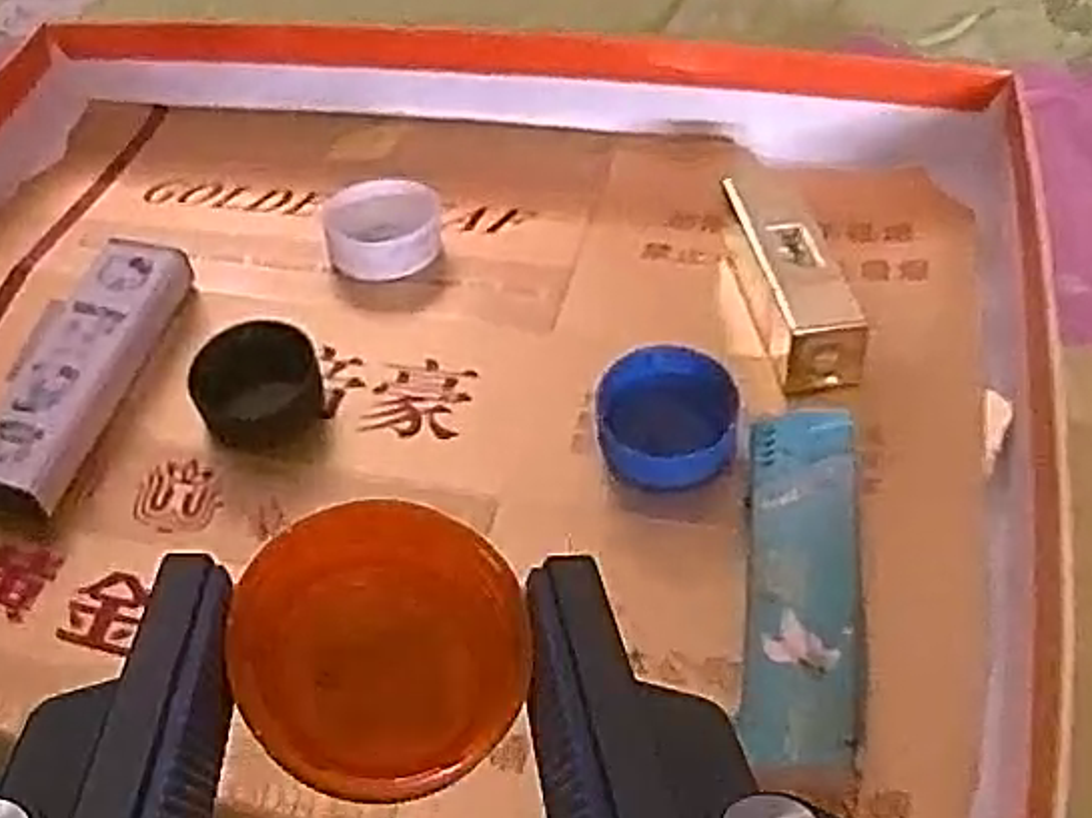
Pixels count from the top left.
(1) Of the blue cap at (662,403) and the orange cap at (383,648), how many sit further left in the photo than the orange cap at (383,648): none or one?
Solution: None
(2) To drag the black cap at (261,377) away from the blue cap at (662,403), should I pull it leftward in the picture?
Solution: Yes
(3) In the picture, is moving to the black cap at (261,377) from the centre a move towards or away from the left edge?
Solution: Towards
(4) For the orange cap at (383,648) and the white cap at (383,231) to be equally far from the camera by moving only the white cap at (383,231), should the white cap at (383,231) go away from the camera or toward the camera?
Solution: Toward the camera
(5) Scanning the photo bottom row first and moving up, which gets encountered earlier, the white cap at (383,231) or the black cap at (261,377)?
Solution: The black cap
